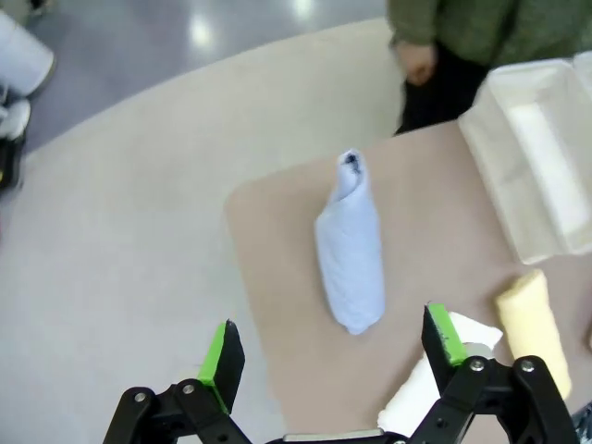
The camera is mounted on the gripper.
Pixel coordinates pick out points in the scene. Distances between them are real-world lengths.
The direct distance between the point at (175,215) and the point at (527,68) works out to 4.7 ft.
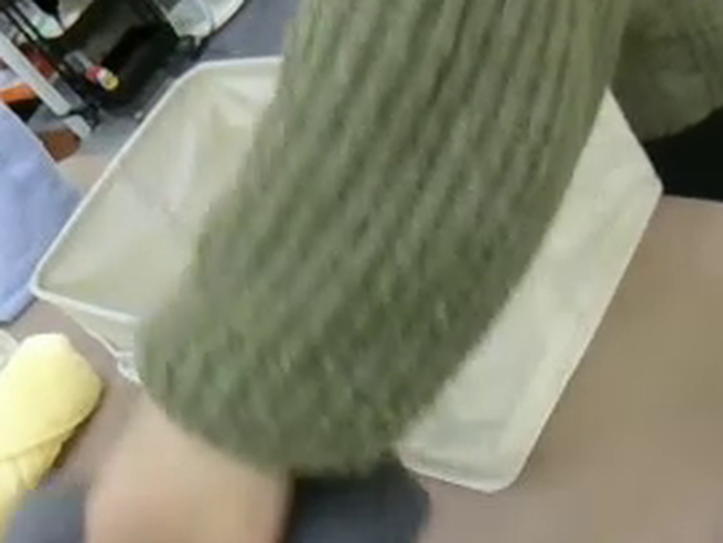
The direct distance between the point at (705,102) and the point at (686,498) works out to 1.1 ft.
